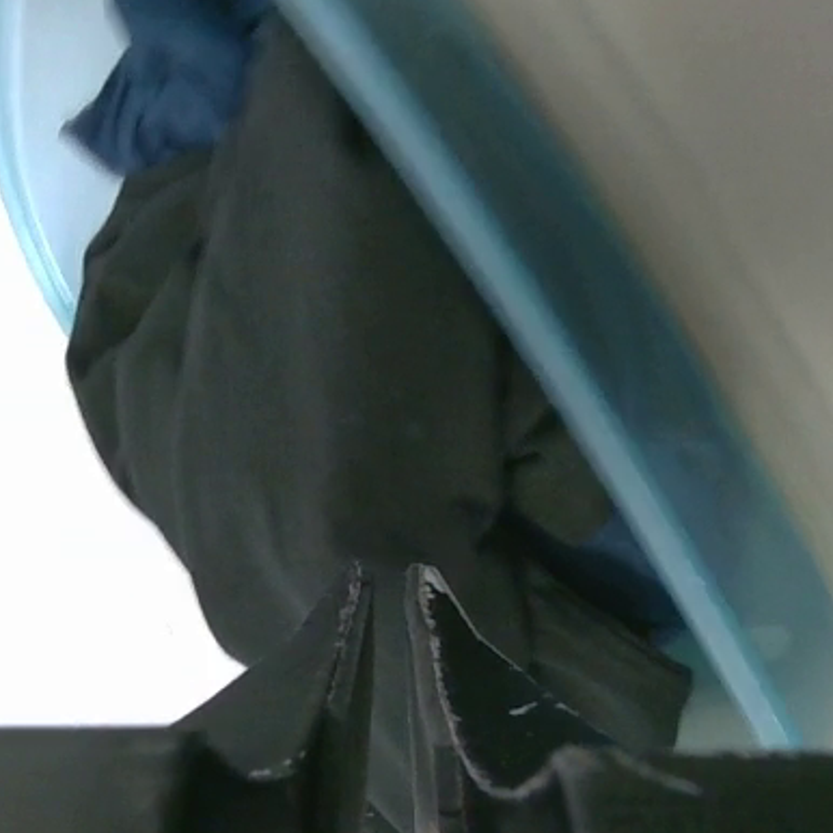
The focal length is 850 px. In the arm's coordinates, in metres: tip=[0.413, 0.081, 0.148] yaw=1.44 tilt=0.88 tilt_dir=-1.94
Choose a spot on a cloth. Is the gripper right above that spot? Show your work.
Cloth: at (171, 93)
Spot straight below the gripper: (646, 421)
Offset right in the image ≈ -0.190 m
Offset up in the image ≈ 0.033 m
Image right, in the arm's axes = (cos(yaw), sin(yaw)) = (cos(1.44), sin(1.44)) = (0.130, 0.991)
Image up, in the arm's axes = (-sin(yaw), cos(yaw)) = (-0.991, 0.130)
Move = offset right × image right + offset up × image up = -0.190 × (0.130, 0.991) + 0.033 × (-0.991, 0.130) = (-0.057, -0.184) m
Goal = tip + move = (0.413, 0.081) + (-0.057, -0.184) = (0.356, -0.103) m
Distance to move = √((-0.057)² + (-0.184)²) = 0.193 m
Lined up (within 0.02 m)? 0.193 ≥ 0.02, so no
